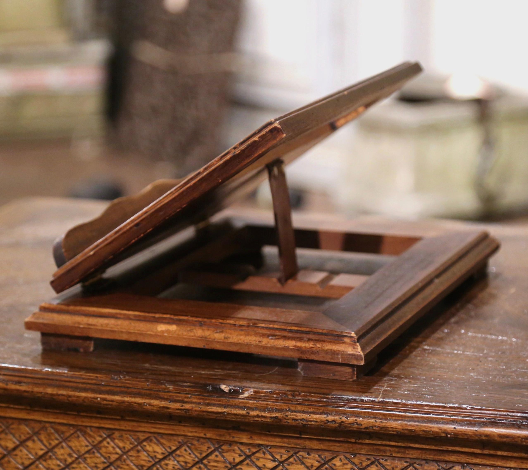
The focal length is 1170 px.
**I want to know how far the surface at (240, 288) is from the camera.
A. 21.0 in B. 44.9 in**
B.

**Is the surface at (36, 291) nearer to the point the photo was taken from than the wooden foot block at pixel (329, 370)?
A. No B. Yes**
A.

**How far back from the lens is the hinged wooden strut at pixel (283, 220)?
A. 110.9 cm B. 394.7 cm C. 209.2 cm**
A.

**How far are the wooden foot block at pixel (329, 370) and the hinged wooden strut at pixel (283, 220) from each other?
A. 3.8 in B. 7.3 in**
B.

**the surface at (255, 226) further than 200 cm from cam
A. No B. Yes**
A.

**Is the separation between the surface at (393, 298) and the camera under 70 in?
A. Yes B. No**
A.

